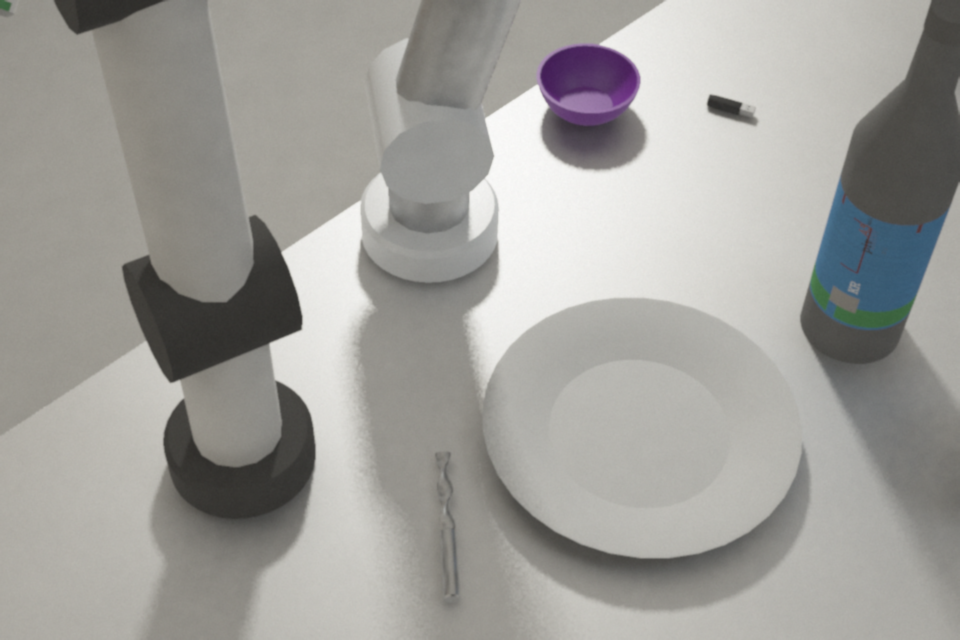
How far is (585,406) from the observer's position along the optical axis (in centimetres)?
106.1

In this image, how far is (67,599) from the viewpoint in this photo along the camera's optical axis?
96.0 cm

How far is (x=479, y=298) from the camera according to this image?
1129 mm

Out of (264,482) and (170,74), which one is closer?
(170,74)

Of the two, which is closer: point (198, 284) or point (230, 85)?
point (198, 284)

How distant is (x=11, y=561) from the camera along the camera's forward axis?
0.977 m

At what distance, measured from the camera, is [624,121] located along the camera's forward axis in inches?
49.51

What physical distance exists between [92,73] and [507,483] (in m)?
1.554

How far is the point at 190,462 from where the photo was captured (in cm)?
98.7

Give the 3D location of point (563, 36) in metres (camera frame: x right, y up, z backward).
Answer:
(0.136, 0.463, -2.405)

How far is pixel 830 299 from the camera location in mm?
1060

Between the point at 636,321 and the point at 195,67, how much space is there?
45.6 centimetres

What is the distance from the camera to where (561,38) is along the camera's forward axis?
240.2cm

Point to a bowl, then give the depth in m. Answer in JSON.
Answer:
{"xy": [588, 83], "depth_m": 1.279}

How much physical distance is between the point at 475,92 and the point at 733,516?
13.40 inches

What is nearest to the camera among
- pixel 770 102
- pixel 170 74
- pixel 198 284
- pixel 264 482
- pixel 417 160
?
pixel 170 74

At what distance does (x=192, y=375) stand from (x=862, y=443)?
1.552 ft

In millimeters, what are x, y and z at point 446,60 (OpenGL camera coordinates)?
(-23, 176, -998)

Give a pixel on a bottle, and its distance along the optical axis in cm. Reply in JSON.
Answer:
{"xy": [889, 204], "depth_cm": 96.8}
